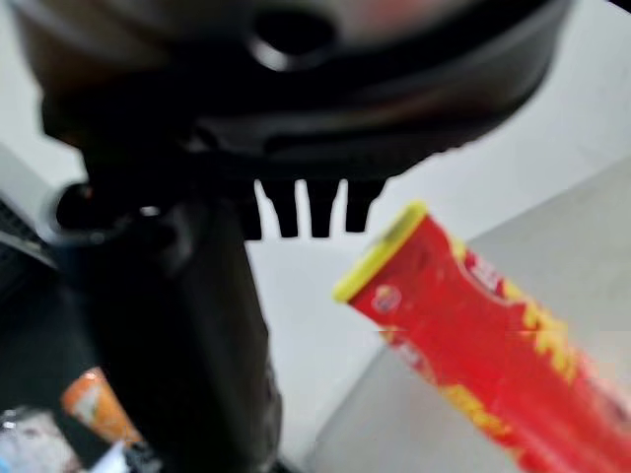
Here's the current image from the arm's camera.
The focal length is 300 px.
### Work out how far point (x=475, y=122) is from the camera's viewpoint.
~2.6 in.

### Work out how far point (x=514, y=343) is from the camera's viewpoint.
~5.1 in.

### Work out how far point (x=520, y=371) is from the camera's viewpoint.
~5.1 in.

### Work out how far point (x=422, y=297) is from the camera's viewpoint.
~5.4 in.

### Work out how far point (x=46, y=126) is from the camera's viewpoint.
~2.3 in.

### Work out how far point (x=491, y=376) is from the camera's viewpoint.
~5.2 in.

